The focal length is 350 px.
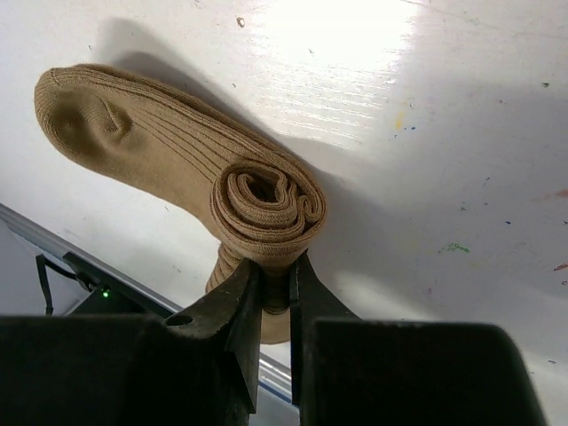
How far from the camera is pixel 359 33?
0.296ft

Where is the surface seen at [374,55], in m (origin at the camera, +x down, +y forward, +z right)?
(-0.041, 0.092, 0.022)

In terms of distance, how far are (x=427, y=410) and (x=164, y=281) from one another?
1.095 feet

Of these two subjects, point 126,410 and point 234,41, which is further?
point 234,41

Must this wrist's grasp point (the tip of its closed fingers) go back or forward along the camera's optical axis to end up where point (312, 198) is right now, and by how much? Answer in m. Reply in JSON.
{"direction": "back", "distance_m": 0.021}

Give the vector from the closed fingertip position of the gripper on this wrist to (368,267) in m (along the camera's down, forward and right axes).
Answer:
(0.006, 0.005, 0.040)

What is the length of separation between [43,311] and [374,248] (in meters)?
0.758

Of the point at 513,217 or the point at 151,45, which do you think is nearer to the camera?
the point at 513,217

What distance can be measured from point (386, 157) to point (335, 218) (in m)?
0.040

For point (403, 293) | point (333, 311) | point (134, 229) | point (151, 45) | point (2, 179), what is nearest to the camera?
point (333, 311)

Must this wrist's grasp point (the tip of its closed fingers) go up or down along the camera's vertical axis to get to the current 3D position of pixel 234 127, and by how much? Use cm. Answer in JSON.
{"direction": "up", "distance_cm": 5.0}

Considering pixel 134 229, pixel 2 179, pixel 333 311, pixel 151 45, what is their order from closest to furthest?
1. pixel 333 311
2. pixel 151 45
3. pixel 134 229
4. pixel 2 179

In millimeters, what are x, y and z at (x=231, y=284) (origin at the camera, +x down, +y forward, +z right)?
(21, 99, -17)

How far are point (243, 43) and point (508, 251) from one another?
10.8cm

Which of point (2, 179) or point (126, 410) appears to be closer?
point (126, 410)

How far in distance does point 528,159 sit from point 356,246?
2.91 inches

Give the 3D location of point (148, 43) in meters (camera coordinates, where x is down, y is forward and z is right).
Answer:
(-0.064, 0.132, -0.054)

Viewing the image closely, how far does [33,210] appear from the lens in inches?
16.76

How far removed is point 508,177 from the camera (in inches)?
3.74

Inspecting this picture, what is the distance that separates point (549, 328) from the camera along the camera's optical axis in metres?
0.123

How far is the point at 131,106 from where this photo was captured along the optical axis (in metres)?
0.139

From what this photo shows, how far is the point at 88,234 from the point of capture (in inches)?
14.30

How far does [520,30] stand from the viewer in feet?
0.240

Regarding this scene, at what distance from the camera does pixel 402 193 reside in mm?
117

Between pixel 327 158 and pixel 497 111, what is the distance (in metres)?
0.055

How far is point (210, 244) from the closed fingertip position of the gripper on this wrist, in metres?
0.086

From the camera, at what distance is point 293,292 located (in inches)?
3.82
